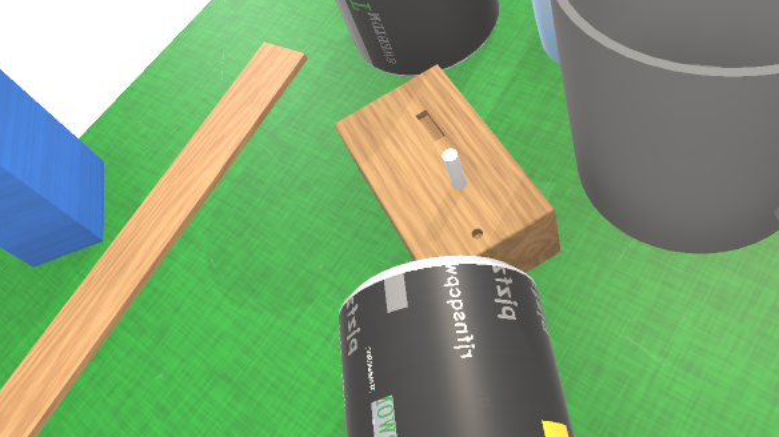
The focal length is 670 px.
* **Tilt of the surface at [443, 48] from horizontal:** 90 degrees
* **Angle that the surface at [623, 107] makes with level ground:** 88 degrees
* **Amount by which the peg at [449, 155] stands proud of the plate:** 0.02 m
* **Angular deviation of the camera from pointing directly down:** 33 degrees
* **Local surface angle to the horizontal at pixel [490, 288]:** 37 degrees
